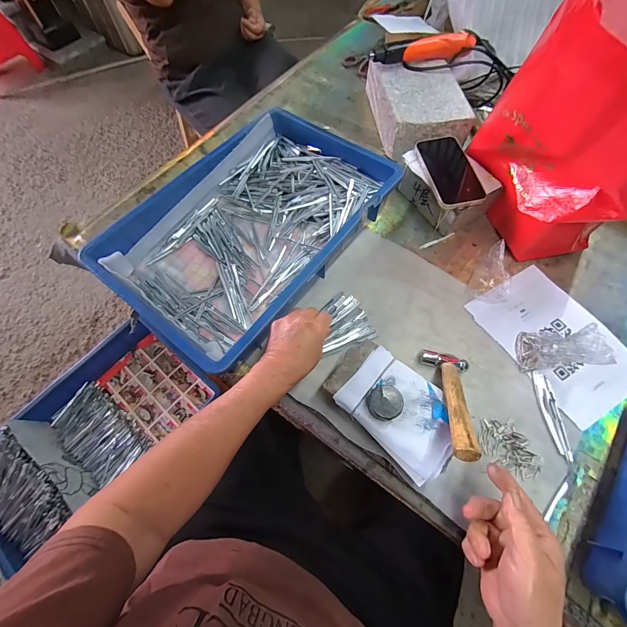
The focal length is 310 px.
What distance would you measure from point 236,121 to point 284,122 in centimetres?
16.6

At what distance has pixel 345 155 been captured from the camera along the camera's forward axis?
52.9 cm

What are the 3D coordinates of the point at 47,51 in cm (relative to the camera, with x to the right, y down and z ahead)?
(-121.9, -120.2, 140.5)

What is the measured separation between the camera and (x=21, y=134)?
1317mm

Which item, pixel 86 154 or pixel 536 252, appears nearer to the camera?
pixel 536 252

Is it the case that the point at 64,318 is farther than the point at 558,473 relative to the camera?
Yes

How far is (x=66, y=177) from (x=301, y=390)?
1446mm

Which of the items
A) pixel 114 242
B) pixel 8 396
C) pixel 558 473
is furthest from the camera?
pixel 8 396

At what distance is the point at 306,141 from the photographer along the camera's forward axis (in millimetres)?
552

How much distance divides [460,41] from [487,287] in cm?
48.1

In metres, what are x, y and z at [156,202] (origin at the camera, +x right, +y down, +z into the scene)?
(-0.243, -0.172, 0.474)

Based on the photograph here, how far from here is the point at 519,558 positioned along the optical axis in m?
0.250

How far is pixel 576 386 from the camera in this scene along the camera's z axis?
1.344 feet

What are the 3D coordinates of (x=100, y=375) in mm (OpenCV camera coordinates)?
(-471, 136, 680)

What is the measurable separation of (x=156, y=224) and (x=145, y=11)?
0.707 meters

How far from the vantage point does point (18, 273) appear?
1094 mm

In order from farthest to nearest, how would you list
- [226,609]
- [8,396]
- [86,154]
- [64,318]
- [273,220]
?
[86,154] > [64,318] > [8,396] > [273,220] > [226,609]

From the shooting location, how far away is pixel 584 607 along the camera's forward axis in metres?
0.314

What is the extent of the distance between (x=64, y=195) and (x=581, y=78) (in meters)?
1.565

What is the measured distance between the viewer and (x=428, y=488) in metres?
0.358

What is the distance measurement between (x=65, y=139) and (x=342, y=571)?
1782 millimetres

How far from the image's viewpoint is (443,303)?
1.536 ft
